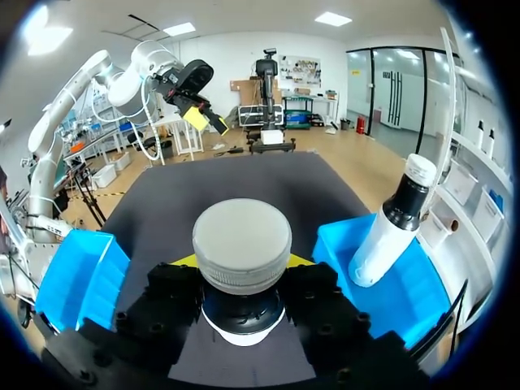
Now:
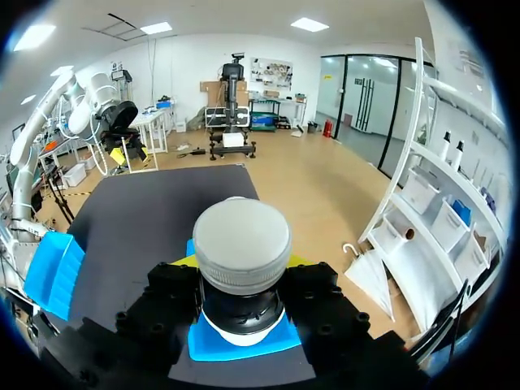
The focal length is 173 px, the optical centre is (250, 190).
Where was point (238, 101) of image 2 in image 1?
[274, 98]
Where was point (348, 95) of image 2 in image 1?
[378, 89]
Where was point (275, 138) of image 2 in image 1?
[310, 136]
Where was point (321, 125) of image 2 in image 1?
[353, 122]
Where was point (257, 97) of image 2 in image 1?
[289, 94]
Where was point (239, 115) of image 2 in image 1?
[275, 113]
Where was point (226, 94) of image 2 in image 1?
[262, 90]
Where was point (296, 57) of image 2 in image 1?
[323, 53]
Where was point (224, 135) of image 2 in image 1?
[263, 132]
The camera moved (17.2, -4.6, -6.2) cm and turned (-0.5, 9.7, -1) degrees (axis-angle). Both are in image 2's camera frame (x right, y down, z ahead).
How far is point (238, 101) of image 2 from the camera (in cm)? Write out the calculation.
Same point in image 1: (274, 98)
Lens distortion: too large to triangulate
Estimated depth ≈ 315.4 cm
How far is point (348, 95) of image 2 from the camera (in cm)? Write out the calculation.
Same point in image 1: (378, 89)
Lens distortion: too large to triangulate
Estimated depth ≈ 302.3 cm
